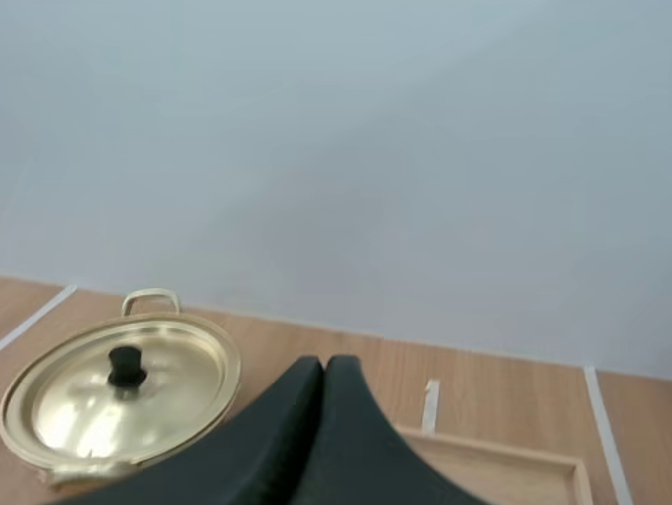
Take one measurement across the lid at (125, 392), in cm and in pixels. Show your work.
Real span ≈ 16.8 cm
Edges: (28, 460), (218, 328)
Span in the image = √((218 − 28)² + (460 − 328)²) = 231 px
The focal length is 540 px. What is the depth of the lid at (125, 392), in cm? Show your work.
Distance = focal length × real span ÷ span in the image = 540 × 16.8 ÷ 231 = 39.3 cm
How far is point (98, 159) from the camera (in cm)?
56.5
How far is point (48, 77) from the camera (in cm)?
52.8
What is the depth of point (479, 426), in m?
0.493
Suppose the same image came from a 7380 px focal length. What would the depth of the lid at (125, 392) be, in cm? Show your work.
Distance = focal length × real span ÷ span in the image = 7380 × 16.8 ÷ 231 = 536.7 cm
